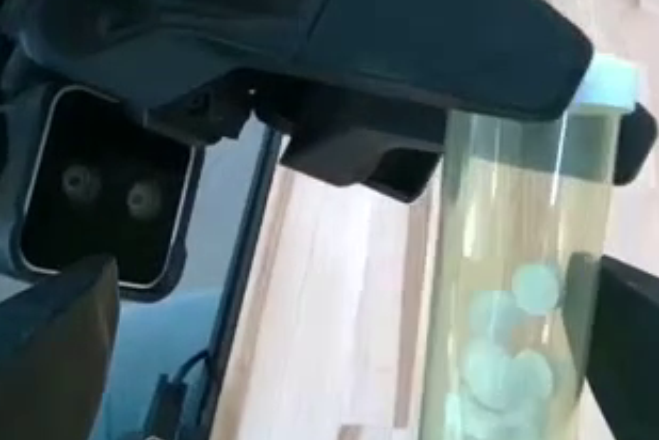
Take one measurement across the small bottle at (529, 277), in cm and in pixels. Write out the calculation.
Physical size ≈ 2.3 cm
Edges: (435, 262), (595, 288)
Apparent size = √((595 − 435)² + (288 − 262)²) = 162 px
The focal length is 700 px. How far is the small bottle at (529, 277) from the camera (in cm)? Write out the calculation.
Depth = focal length × physical size / apparent size = 700 × 2.3 / 162 = 9.9 cm
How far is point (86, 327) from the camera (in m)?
0.092
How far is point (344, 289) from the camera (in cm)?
45.8
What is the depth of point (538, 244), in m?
0.098
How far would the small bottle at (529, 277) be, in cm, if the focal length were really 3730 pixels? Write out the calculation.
Depth = focal length × physical size / apparent size = 3730 × 2.3 / 162 = 53.0 cm
